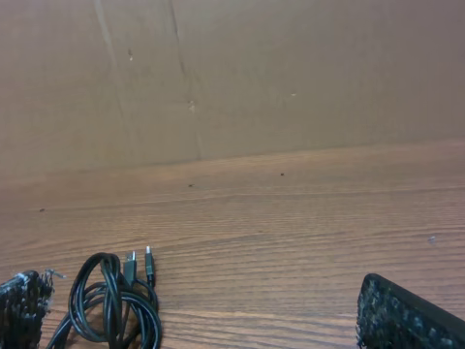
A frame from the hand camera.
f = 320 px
left/right shift for the small plug at [148, 251]	left 7.5 cm
gripper advance to level with the small plug at [148, 251]	24.1 cm
